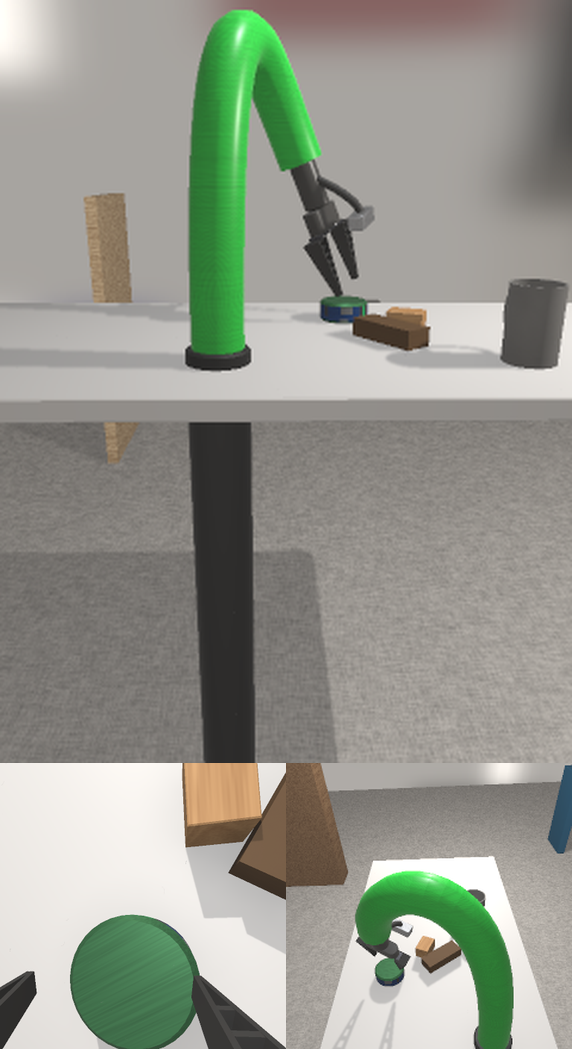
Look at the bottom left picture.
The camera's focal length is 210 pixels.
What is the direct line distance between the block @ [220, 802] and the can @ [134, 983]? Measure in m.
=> approx. 0.120 metres
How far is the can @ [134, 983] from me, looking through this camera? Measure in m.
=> approx. 0.128 metres
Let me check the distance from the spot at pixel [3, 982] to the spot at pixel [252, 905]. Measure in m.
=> approx. 0.217 metres
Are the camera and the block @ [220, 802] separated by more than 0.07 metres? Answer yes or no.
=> yes
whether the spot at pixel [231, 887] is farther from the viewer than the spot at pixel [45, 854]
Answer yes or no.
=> no
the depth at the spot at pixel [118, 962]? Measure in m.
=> approx. 0.131 metres
